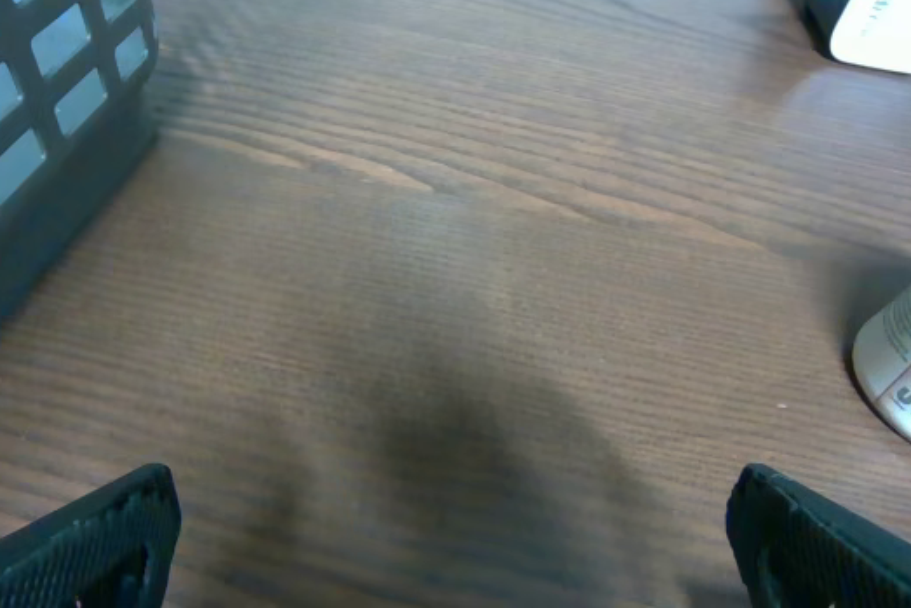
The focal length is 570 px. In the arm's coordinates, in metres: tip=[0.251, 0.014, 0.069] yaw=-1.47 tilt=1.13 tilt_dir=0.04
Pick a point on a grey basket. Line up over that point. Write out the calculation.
Grey basket: at (23, 56)
Going straight down, the gripper lands at: (411, 591)
Error right in the picture ≈ -0.122 m
Error up in the picture ≈ 0.118 m
Picture right, in the arm's axes = (cos(yaw), sin(yaw)) = (cos(-1.47), sin(-1.47)) = (0.101, -0.995)
Picture up, in the arm's axes = (-sin(yaw), cos(yaw)) = (0.995, 0.101)
Move = error right × picture right + error up × picture up = -0.122 × (0.101, -0.995) + 0.118 × (0.995, 0.101) = (0.105, 0.133) m
New position = tip + move = (0.251, 0.014) + (0.105, 0.133) = (0.356, 0.147) m
Length of the move = √(0.105² + 0.133²) = 0.169 m
Lined up to begin with (within 0.02 m)? 0.169 ≥ 0.02, so no
